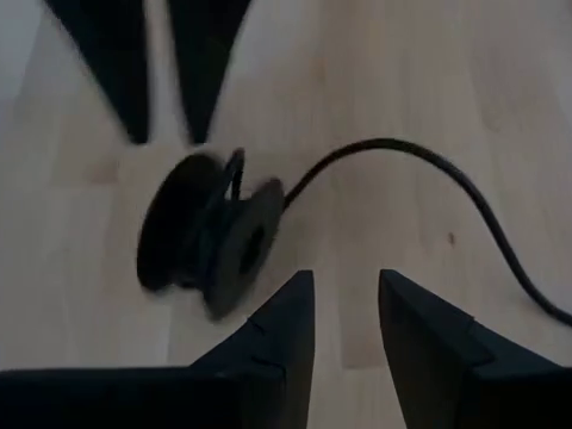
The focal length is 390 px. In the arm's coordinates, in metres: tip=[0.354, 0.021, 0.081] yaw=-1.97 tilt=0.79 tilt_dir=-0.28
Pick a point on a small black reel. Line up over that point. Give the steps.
Small black reel: pixel (207, 232)
Spot straight below the gripper: (354, 325)
Offset right in the picture ≈ -0.055 m
Offset up in the picture ≈ 0.028 m
Picture right, in the arm's axes = (cos(yaw), sin(yaw)) = (cos(-1.97), sin(-1.97)) = (-0.389, -0.921)
Picture up, in the arm's axes = (-sin(yaw), cos(yaw)) = (0.921, -0.389)
Move = offset right · picture right + offset up · picture up = -0.055 · (-0.389, -0.921) + 0.028 · (0.921, -0.389) = (0.047, 0.040) m
Goal = tip + move = (0.354, 0.021) + (0.047, 0.040) = (0.401, 0.061) m
Distance to move = √(0.047² + 0.040²) = 0.062 m
Lined up before moving (within 0.02 m)? 0.062 ≥ 0.02, so no
